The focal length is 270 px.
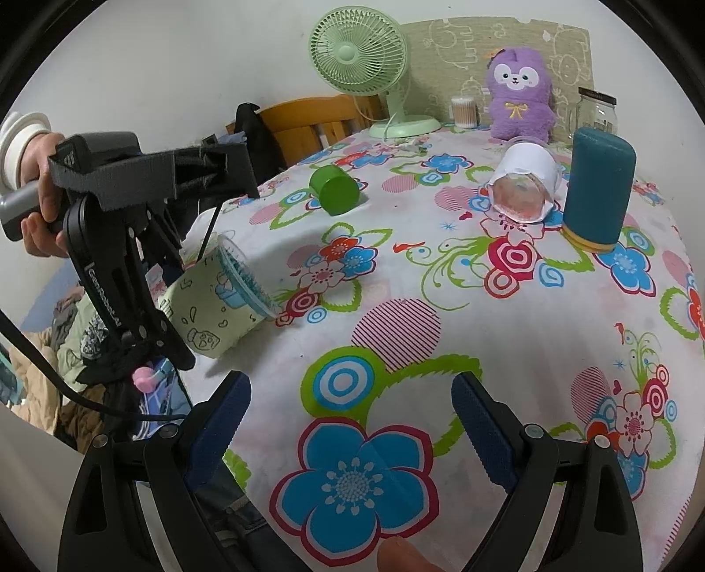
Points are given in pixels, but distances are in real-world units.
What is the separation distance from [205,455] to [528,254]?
24.9 centimetres

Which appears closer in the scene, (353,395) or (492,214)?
(353,395)

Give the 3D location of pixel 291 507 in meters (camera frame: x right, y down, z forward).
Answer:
(-0.033, 0.114, 0.114)

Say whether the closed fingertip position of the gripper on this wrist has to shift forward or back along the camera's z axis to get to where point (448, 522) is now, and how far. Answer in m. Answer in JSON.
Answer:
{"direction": "back", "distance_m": 0.037}

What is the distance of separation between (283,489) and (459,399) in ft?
0.355

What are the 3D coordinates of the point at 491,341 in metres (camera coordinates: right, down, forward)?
(0.089, 0.026, 0.154)

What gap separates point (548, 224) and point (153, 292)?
0.498m

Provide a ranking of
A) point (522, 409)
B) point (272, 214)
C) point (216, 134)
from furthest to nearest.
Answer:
1. point (216, 134)
2. point (272, 214)
3. point (522, 409)

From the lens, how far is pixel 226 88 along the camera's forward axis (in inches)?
36.16

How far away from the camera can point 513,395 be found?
127 millimetres

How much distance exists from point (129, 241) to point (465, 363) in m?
0.217

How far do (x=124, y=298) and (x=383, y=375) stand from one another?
0.522 ft

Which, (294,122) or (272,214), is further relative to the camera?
(294,122)

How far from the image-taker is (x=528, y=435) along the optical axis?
64 mm

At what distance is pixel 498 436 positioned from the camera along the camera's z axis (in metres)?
0.068

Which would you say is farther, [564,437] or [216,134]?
[216,134]

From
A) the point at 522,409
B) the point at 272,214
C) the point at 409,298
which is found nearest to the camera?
the point at 522,409

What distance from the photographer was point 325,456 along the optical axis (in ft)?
0.437

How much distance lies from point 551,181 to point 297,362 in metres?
0.271

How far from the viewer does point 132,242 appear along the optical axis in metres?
0.121

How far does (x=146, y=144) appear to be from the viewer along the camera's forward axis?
3.031 ft

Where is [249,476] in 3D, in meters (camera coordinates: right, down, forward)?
(-0.062, 0.108, 0.132)

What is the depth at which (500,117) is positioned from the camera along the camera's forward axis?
0.364 meters

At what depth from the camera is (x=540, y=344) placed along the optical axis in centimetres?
14.1

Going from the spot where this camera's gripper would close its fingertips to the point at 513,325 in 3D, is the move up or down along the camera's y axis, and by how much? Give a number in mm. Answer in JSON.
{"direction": "up", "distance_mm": 20}

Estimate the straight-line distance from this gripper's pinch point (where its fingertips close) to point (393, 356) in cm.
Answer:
4.6

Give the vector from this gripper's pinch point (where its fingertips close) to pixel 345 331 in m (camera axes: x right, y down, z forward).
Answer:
(-0.005, -0.015, 0.062)
